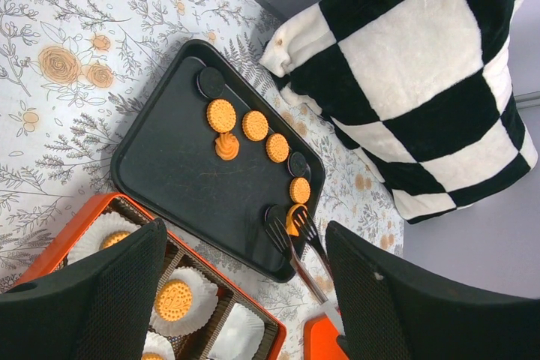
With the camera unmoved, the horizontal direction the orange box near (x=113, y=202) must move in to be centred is right.
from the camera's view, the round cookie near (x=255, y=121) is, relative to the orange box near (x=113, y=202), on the right.
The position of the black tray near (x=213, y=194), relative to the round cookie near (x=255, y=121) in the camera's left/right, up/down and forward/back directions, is 61 millimetres to the left, 113 millimetres down and 46 millimetres back.
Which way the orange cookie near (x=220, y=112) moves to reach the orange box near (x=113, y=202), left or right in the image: left.
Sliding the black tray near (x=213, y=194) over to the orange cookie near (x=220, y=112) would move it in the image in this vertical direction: up.
